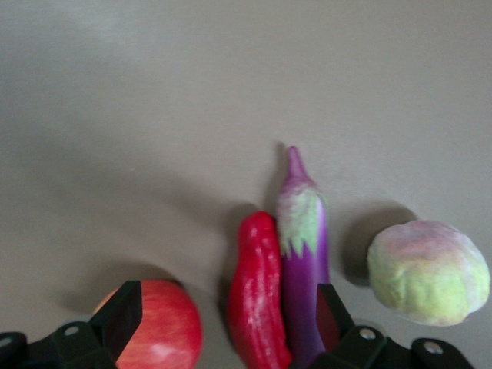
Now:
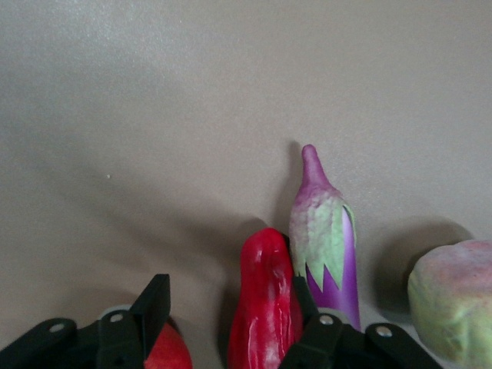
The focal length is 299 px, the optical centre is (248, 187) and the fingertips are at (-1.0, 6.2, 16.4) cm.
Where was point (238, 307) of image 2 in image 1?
[236, 272]
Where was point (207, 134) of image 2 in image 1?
[211, 136]
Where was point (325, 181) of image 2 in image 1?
[305, 174]
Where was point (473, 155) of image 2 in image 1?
[420, 155]
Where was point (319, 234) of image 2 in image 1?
[299, 215]
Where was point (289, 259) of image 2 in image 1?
[275, 234]
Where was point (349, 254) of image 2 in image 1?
[322, 231]
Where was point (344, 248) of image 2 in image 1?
[318, 226]
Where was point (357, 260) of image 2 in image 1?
[330, 235]
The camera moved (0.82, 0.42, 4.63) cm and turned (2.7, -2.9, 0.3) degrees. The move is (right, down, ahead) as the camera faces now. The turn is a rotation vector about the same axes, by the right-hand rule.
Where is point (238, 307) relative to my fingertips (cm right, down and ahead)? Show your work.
In image 1: (236, 272)
Lens distortion: small
Corrected for the turn = (236, 272) rotated by (-2.7, 2.9, -0.3) degrees = (252, 287)
Parallax in y = 287 - 307 = -20 px
Pixels from centre = 287 - 187 = 100 px
Depth = (focal length × move down - pixels from centre × move ahead) / parallax = (299 × 0.42 - 100 × 4.63) / (-20) = (125.58 - 463) / (-20) = -337.42 / (-20) = 16.9 cm
Right of the camera = (x - centre x) × depth / focal length = (238 - 248) × 16.9 / 299 = -0.6 cm
Down from the camera = (y - centre y) × depth / focal length = (307 - 187) × 16.9 / 299 = 6.8 cm
Offset = (right, down, depth) - fingertips = (-0.6, 6.8, 16.9) - (-1.0, 6.2, 16.4) = (0.4, 0.6, 0.5) cm
If I closed now, would that point be between the fingertips? yes
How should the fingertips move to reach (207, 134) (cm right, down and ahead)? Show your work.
In image 1: (211, 136)
Lens distortion: small
Corrected for the turn = (211, 136) rotated by (-2.7, 2.9, -0.3) degrees = (226, 151)
Parallax in x = 226 - 207 = 19 px
Pixels from centre = 226 - 248 = -22 px
Depth = (focal length × move right - pixels from centre × move ahead) / parallax = (299 × 0.82 - (-22) × 4.63) / 19 = (245.18 - (-101.86)) / 19 = 347.04 / 19 = 18.3 cm
Right of the camera = (x - centre x) × depth / focal length = (207 - 248) × 18.3 / 299 = -2.5 cm
Down from the camera = (y - centre y) × depth / focal length = (134 - 187) × 18.3 / 299 = -3.2 cm
Offset = (right, down, depth) - fingertips = (-2.5, -3.2, 18.3) - (-1.0, 6.2, 16.4) = (-1.5, -9.4, 1.9) cm
If I closed now, would that point be between the fingertips? no
